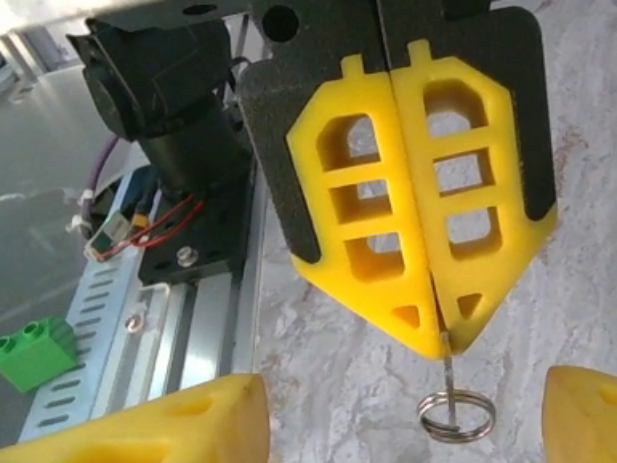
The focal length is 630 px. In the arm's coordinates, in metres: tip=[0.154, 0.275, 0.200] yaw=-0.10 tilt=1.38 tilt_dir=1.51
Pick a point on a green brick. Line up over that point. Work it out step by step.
Green brick: at (32, 351)
Going straight down, the gripper lands: below the image
Offset right in the image ~ -0.243 m
Offset up in the image ~ 0.165 m
Image right, in the arm's axes = (cos(yaw), sin(yaw)) = (cos(-0.10), sin(-0.10)) = (0.995, -0.100)
Image up, in the arm's axes = (-sin(yaw), cos(yaw)) = (0.100, 0.995)
Move = offset right * image right + offset up * image up = -0.243 * (0.995, -0.100) + 0.165 * (0.100, 0.995) = (-0.225, 0.188) m
New position = tip + move = (0.154, 0.275) + (-0.225, 0.188) = (-0.071, 0.463) m
Distance to move = sqrt((-0.225)**2 + 0.188**2) = 0.293 m
Lined up before moving (within 0.02 m)? 0.293 >= 0.02, so no
